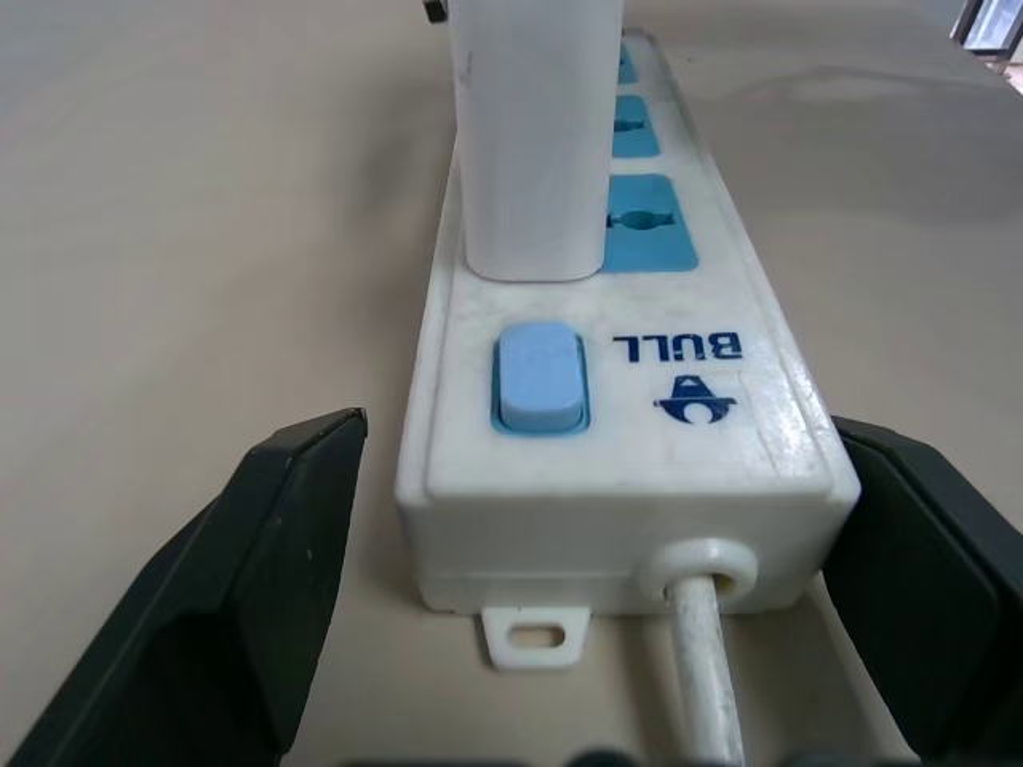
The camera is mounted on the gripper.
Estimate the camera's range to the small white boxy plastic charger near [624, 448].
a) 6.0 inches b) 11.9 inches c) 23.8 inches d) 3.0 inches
d
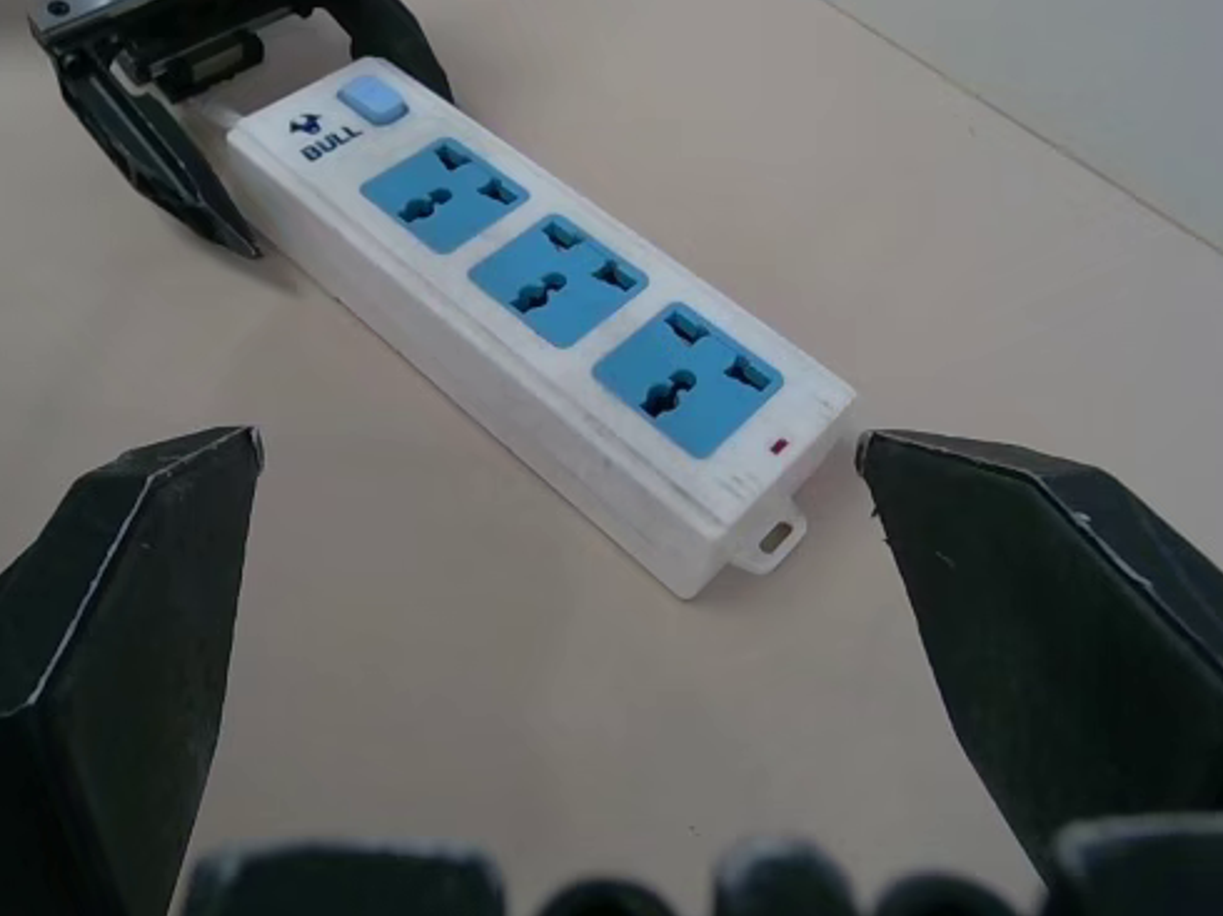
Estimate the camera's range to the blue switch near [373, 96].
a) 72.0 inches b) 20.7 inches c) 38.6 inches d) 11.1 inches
d
